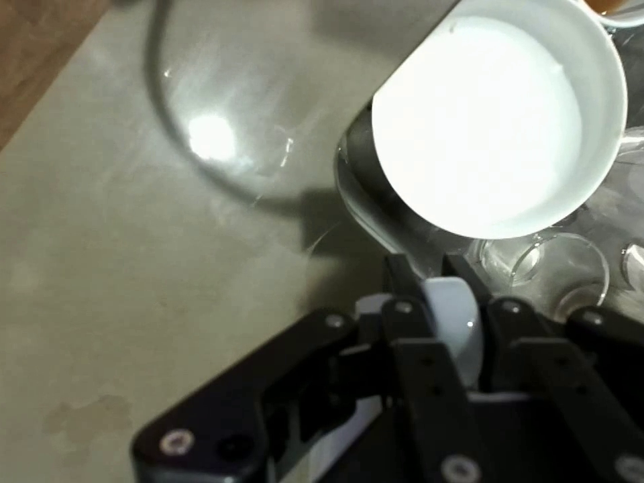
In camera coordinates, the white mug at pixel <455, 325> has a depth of 13 centimetres.
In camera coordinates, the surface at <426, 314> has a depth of 13 centimetres.
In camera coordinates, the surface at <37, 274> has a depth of 21 centimetres.
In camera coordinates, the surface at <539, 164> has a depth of 33 centimetres.
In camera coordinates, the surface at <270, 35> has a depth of 19 centimetres.
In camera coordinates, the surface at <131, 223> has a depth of 21 centimetres.
